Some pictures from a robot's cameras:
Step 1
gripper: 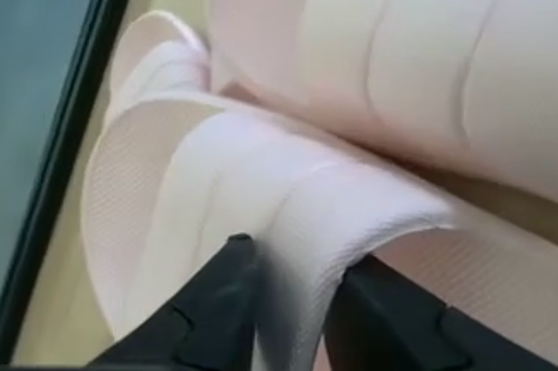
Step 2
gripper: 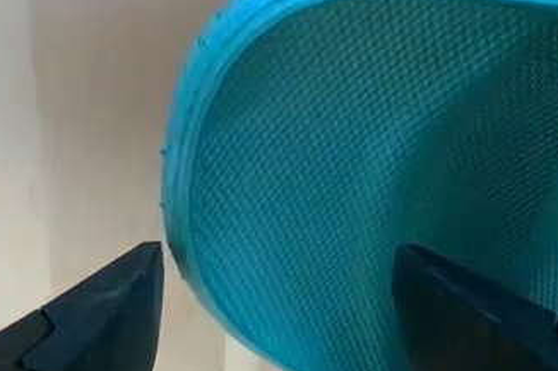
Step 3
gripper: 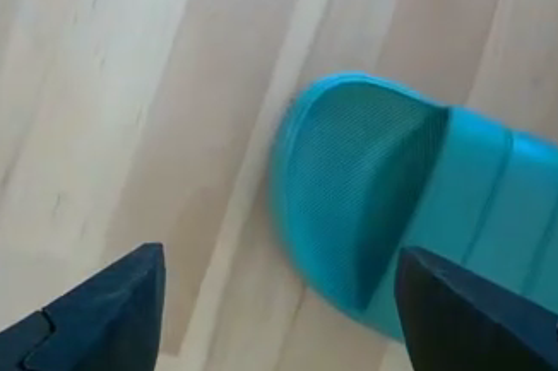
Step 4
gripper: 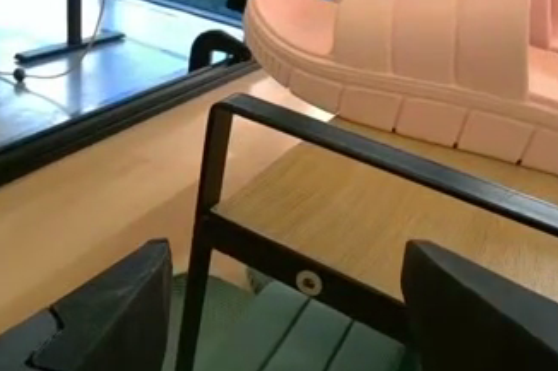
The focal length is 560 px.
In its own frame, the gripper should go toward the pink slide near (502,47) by 8.4 cm right and 3.0 cm up.
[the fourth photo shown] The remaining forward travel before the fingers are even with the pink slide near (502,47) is 10.0 cm.
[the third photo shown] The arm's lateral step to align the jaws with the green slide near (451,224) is 7.6 cm right.
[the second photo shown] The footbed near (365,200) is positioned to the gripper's right.
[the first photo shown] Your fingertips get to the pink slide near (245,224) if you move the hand 0.7 cm left, 0.5 cm up and 0.8 cm forward.
